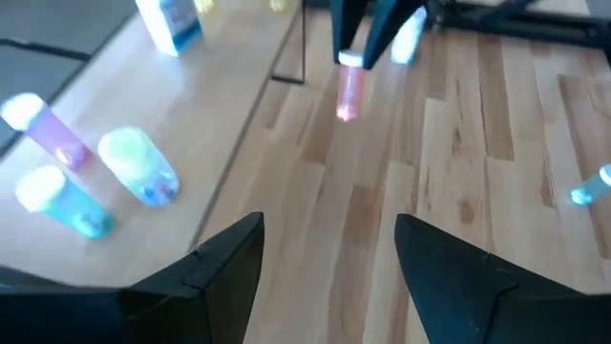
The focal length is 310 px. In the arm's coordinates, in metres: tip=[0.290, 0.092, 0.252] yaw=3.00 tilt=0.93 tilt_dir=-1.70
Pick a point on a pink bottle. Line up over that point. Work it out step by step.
Pink bottle: pixel (29, 115)
Spot straight below the gripper: (321, 330)
Gap right in the image: about -0.209 m
Gap up in the image: about 0.111 m
Image right, in the arm's axes = (cos(yaw), sin(yaw)) = (cos(3.00), sin(3.00)) = (-0.990, 0.141)
Image up, in the arm's axes = (-sin(yaw), cos(yaw)) = (-0.141, -0.990)
Move = gap right * image right + gap up * image up = -0.209 * (-0.990, 0.141) + 0.111 * (-0.141, -0.990) = (0.191, -0.139) m
Target = tip + move = (0.290, 0.092) + (0.191, -0.139) = (0.481, -0.047) m
Distance to move = sqrt(0.191^2 + (-0.139)^2) = 0.236 m
Lined up before moving (within 0.02 m)? 0.236 >= 0.02, so no
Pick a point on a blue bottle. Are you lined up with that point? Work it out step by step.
Blue bottle: pixel (595, 186)
Spot straight below the gripper: (321, 330)
Gap right in the image: about 0.342 m
Gap up in the image: about 0.153 m
Image right, in the arm's axes = (cos(yaw), sin(yaw)) = (cos(3.00), sin(3.00)) = (-0.990, 0.141)
Image up, in the arm's axes = (-sin(yaw), cos(yaw)) = (-0.141, -0.990)
Move = gap right * image right + gap up * image up = 0.342 * (-0.990, 0.141) + 0.153 * (-0.141, -0.990) = (-0.360, -0.103) m
Target = tip + move = (0.290, 0.092) + (-0.360, -0.103) = (-0.070, -0.011) m
Distance to move = sqrt((-0.360)^2 + (-0.103)^2) = 0.374 m
Lined up (within 0.02 m)? 0.374 >= 0.02, so no
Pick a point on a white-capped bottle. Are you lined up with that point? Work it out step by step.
White-capped bottle: pixel (130, 154)
Spot straight below the gripper: (321, 330)
Gap right in the image: about -0.128 m
Gap up in the image: about 0.079 m
Image right, in the arm's axes = (cos(yaw), sin(yaw)) = (cos(3.00), sin(3.00)) = (-0.990, 0.141)
Image up, in the arm's axes = (-sin(yaw), cos(yaw)) = (-0.141, -0.990)
Move = gap right * image right + gap up * image up = -0.128 * (-0.990, 0.141) + 0.079 * (-0.141, -0.990) = (0.116, -0.096) m
Target = tip + move = (0.290, 0.092) + (0.116, -0.096) = (0.406, -0.004) m
Distance to move = sqrt(0.116^2 + (-0.096)^2) = 0.151 m
Lined up (within 0.02 m)? 0.151 >= 0.02, so no
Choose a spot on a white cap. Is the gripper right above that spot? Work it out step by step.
White cap: pixel (41, 184)
Spot straight below the gripper: (321, 330)
Gap right in the image: about -0.174 m
Gap up in the image: about 0.054 m
Image right, in the arm's axes = (cos(yaw), sin(yaw)) = (cos(3.00), sin(3.00)) = (-0.990, 0.141)
Image up, in the arm's axes = (-sin(yaw), cos(yaw)) = (-0.141, -0.990)
Move = gap right * image right + gap up * image up = -0.174 * (-0.990, 0.141) + 0.054 * (-0.141, -0.990) = (0.165, -0.078) m
Target = tip + move = (0.290, 0.092) + (0.165, -0.078) = (0.455, 0.014) m
Distance to move = sqrt(0.165^2 + (-0.078)^2) = 0.183 m
Lined up (within 0.02 m)? 0.183 >= 0.02, so no
